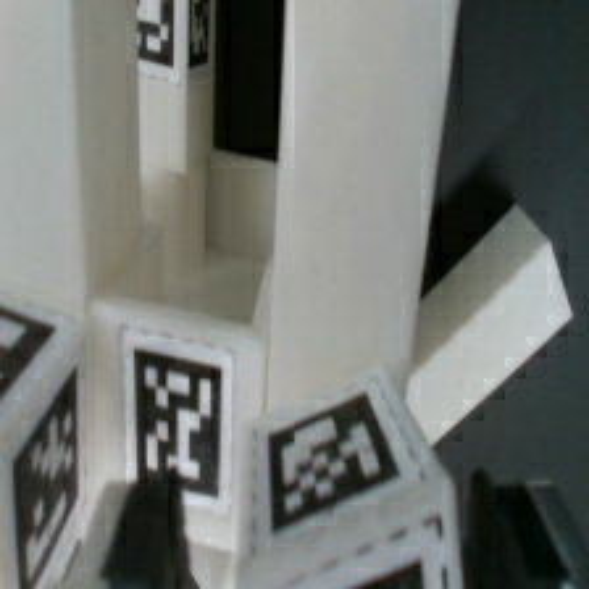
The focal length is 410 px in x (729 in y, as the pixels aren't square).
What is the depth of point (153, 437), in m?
0.105
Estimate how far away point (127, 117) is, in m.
0.111
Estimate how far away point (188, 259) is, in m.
0.176
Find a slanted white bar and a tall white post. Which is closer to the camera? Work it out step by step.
Slanted white bar: pixel (487, 316), depth ≈ 16.4 cm
Tall white post: pixel (356, 185), depth ≈ 8.7 cm
Depths: 8.7 < 16.4
Closer: tall white post
